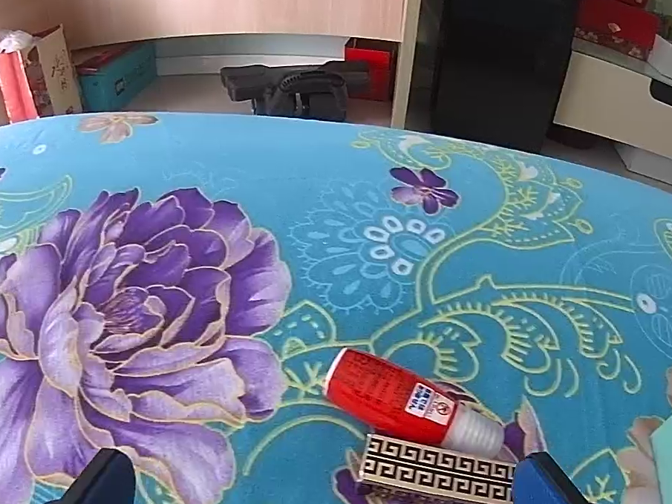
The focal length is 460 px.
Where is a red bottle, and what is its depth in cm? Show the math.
Pixel: (402, 401)
Edges: (399, 438), (428, 381)
Span in pixels = √((428 − 399)² + (438 − 381)²) = 64 px
Physical span ≈ 2.5 cm
Depth = focal length × physical span / span in pixels = 460 × 2.5 / 64 = 18.0 cm
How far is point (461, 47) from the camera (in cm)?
95.6
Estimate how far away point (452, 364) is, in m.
0.20
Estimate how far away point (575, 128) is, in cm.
105.9
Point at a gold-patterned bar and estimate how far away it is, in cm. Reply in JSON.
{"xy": [435, 468], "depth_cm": 15.9}
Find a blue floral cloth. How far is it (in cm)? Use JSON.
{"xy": [105, 316], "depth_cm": 21.5}
